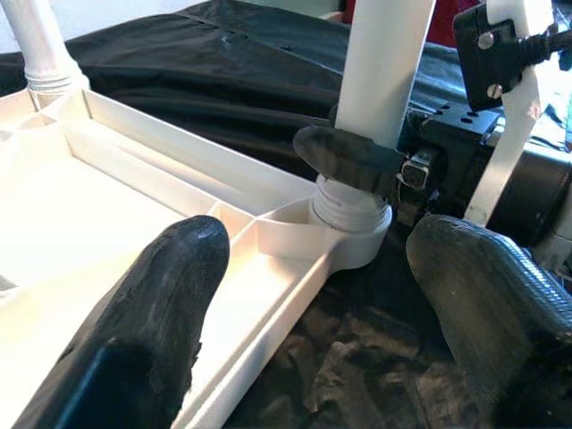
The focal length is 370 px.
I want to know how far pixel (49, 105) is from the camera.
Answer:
30.0 centimetres.
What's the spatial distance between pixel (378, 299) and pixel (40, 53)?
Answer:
32.2 centimetres.
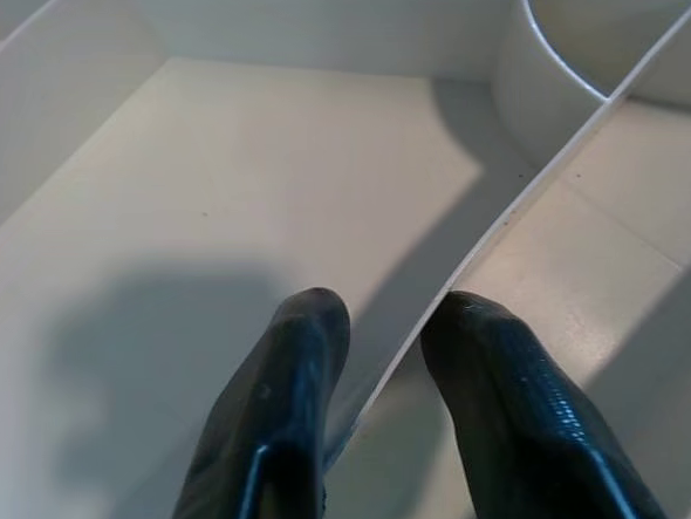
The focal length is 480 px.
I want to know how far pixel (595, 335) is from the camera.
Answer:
11.0 centimetres.
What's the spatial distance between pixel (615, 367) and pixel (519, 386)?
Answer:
5.6 centimetres.
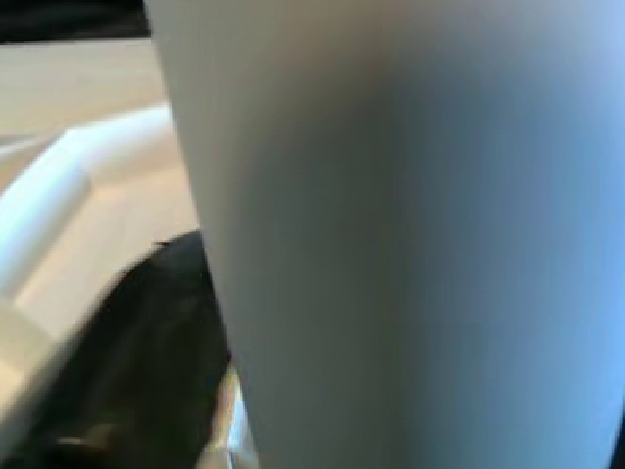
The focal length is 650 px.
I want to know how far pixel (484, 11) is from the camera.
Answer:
4.3 centimetres.
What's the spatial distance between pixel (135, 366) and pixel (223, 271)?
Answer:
1.4 centimetres.
